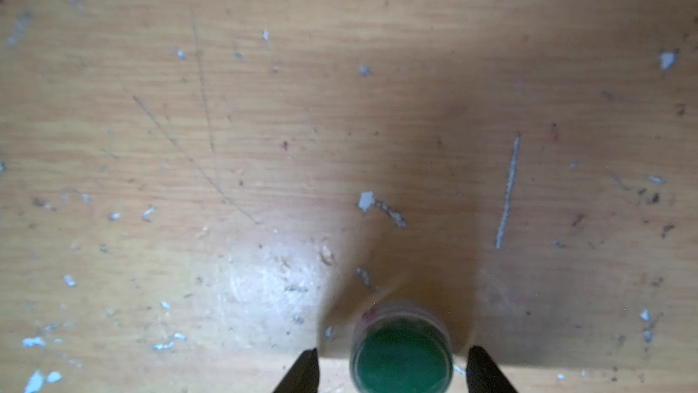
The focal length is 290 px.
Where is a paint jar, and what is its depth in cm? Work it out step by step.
Position in the image: (401, 360)
Endpoints: (350, 356), (451, 356)
Apparent size = 451 - 350 = 101 px
True size ~ 3.0 cm
Distance = focal length * true size / apparent size = 290 * 3.0 / 101 = 8.6 cm
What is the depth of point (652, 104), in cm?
7.6
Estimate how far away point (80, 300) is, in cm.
9.9
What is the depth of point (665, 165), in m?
0.080
